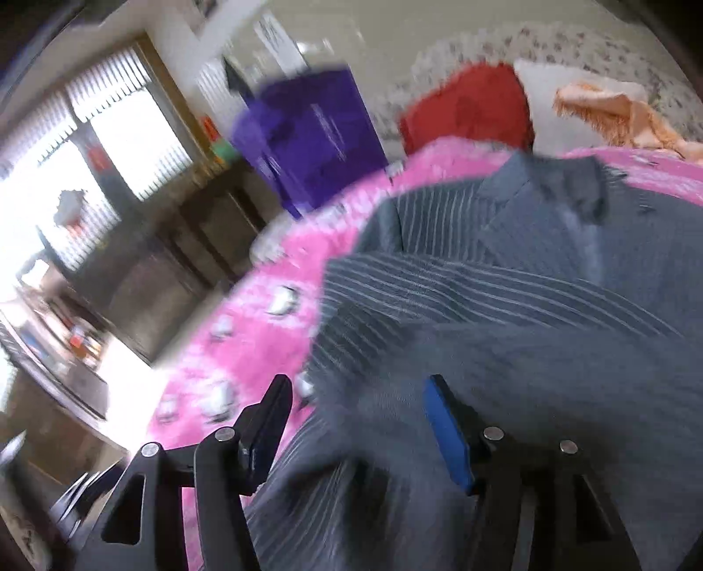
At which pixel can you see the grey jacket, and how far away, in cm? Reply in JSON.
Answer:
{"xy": [527, 308], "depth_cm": 16.1}

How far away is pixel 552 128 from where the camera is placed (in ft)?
1.301

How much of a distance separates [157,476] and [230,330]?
0.310 meters

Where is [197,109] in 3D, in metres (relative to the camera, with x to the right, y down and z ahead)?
(-1.413, -1.821, 1.651)

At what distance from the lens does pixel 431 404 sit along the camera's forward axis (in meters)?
0.099

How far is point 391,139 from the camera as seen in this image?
787 millimetres

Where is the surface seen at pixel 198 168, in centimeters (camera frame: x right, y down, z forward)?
(-110.0, -100.4, 151.1)

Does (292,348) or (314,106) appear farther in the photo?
(314,106)

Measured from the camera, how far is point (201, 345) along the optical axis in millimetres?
349

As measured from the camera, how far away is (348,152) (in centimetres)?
52.0

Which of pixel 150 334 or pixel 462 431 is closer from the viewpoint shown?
pixel 462 431

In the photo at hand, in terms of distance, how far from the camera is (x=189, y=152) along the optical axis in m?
1.810

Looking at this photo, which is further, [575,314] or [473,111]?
[473,111]

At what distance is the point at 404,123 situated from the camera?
0.659m

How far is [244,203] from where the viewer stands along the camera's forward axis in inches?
88.71

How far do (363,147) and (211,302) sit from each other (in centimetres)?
200.5

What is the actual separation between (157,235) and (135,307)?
2.145 feet

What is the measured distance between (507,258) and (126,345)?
8.415 ft
